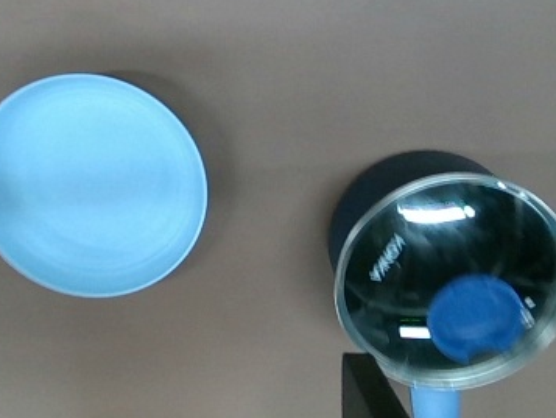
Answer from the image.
Estimate the distance from the camera to point [176, 284]. Measure in millimeters. Approximately 543 mm.
Please tell me the depth of the blue plate at pixel [87, 184] as seen from the camera. Measure in millimeters. Somewhere near 504 mm.
